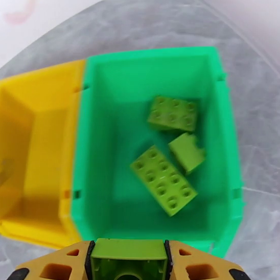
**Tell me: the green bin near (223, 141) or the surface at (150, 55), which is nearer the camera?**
The green bin near (223, 141)

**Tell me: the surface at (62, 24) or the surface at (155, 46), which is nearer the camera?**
The surface at (155, 46)

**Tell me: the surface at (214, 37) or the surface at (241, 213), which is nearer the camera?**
The surface at (241, 213)

